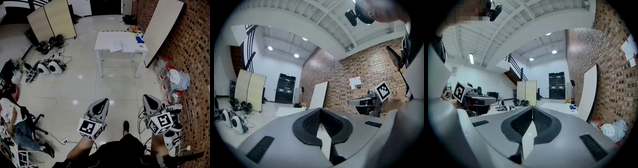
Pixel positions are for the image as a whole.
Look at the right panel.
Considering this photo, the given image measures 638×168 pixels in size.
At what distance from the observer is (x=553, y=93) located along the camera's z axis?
574.0 centimetres

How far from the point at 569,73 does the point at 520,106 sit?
217.31 inches

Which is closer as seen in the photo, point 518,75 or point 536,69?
point 518,75

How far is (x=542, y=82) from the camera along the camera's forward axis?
654.0 centimetres

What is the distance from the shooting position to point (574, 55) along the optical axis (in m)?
2.195

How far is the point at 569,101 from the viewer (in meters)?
1.011

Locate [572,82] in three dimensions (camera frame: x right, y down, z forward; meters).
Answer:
(2.569, -0.037, 2.725)

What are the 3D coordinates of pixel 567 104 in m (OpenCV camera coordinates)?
(0.860, 0.532, 1.029)

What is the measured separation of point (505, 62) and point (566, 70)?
20.571ft

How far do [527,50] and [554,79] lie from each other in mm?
5080

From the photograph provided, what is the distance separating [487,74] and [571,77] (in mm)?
7214

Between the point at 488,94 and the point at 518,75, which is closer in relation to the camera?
the point at 488,94

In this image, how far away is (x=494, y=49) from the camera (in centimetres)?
169.8

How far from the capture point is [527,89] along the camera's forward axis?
11.880ft

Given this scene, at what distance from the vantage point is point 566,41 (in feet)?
10.367

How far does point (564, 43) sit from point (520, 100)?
671.9 centimetres

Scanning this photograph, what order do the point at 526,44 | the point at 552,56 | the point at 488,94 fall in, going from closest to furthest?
the point at 488,94 → the point at 526,44 → the point at 552,56

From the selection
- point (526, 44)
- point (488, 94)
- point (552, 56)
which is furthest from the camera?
point (552, 56)

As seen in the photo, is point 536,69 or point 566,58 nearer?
point 566,58

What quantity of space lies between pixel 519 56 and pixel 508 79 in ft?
11.290

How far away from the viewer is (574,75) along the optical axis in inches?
113.00

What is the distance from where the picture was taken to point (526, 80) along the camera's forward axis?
542.9 cm

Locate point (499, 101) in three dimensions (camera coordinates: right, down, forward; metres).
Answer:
(-2.608, 1.421, 3.251)
